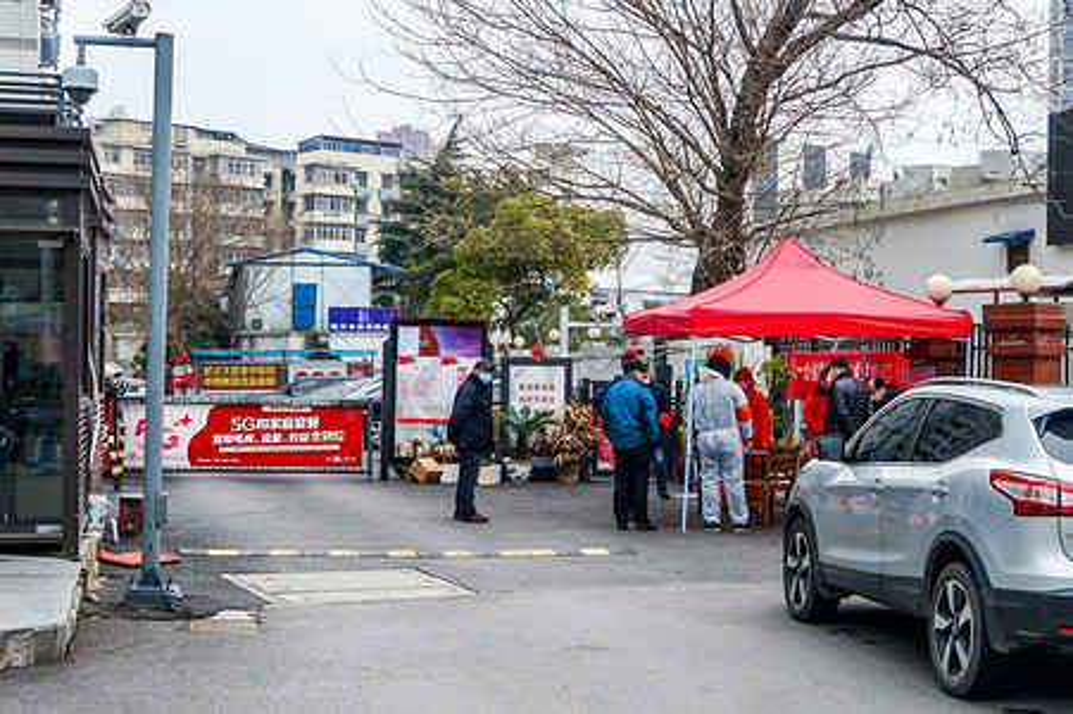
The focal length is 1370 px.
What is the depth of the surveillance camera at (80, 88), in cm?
964.1
